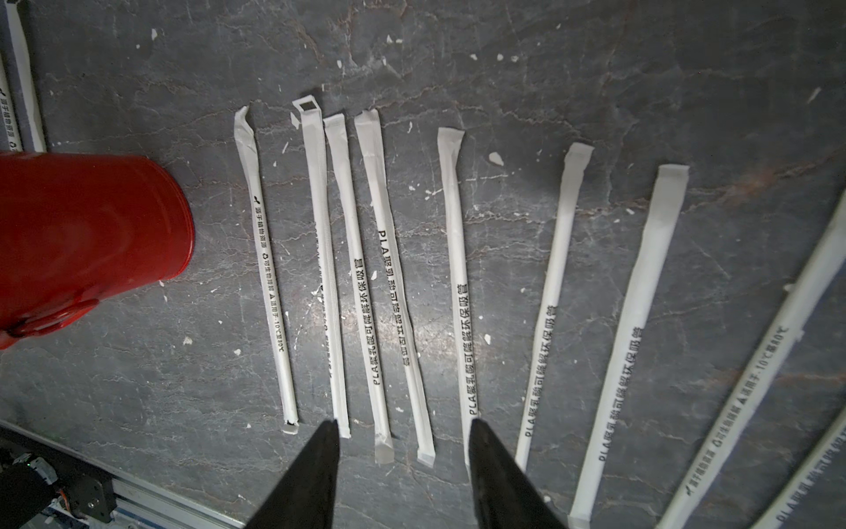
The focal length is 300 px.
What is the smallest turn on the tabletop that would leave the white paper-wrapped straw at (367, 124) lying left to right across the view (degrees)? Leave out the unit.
81
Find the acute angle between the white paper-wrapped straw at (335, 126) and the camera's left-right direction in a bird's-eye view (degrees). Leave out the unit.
84
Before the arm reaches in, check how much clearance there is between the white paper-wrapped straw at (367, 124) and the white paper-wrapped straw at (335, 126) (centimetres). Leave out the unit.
0.9
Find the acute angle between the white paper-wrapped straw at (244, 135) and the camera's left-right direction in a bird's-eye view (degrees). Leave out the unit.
88
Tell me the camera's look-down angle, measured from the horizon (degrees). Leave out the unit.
71
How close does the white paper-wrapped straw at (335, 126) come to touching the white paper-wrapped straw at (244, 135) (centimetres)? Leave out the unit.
5.3
